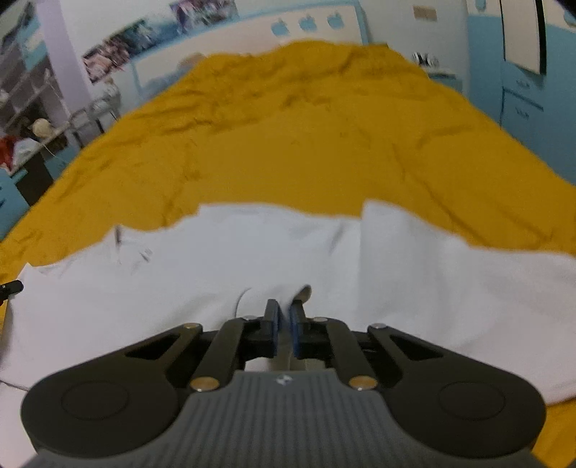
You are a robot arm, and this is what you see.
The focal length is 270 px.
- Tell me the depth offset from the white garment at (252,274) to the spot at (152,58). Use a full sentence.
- The difference in camera distance, the spot at (152,58) minus the white garment at (252,274), is 110.8 centimetres.
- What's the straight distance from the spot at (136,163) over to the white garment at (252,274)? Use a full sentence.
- Measured in 3D, the distance from the spot at (136,163) to the white garment at (252,274) is 62.4 centimetres.
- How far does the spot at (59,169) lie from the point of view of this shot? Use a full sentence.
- In camera coordinates, the spot at (59,169) has a depth of 149.2 centimetres.
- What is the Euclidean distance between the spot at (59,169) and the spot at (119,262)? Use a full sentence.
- The spot at (59,169) and the spot at (119,262) sit about 202.0 centimetres from each other.
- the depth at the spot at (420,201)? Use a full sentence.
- The spot at (420,201) appears at a camera distance of 27.8 centimetres.
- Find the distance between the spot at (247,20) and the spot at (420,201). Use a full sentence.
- The real-world distance between the spot at (247,20) and the spot at (420,201) is approximately 164.9 centimetres.
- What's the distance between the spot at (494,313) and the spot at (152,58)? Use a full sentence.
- The distance of the spot at (494,313) from the spot at (152,58) is about 207.3 centimetres.
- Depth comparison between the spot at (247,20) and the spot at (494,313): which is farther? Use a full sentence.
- From the camera's viewpoint, the farther of the spot at (247,20) and the spot at (494,313) is the spot at (247,20).
